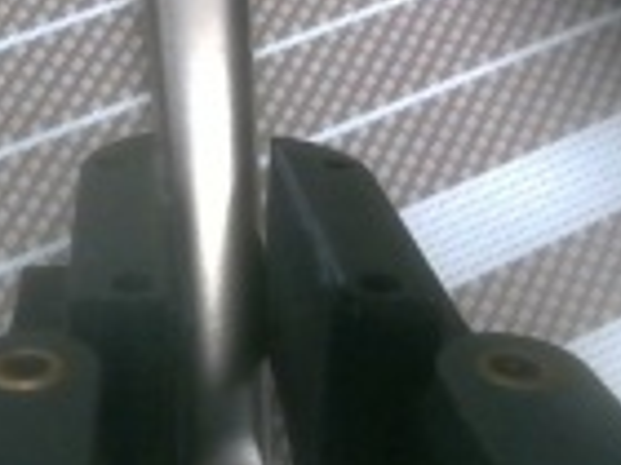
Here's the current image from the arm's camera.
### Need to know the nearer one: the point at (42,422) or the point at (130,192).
the point at (42,422)

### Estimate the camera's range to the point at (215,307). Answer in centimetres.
about 9 cm

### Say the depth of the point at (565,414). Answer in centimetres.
about 7 cm

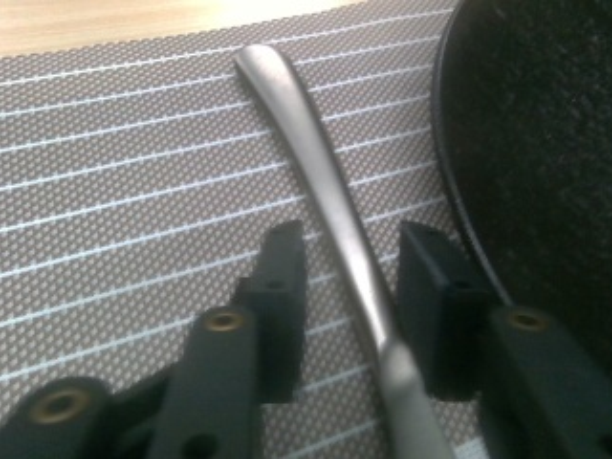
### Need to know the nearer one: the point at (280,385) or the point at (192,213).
the point at (280,385)

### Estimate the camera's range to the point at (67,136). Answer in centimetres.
about 12 cm

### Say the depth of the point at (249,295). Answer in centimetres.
about 7 cm

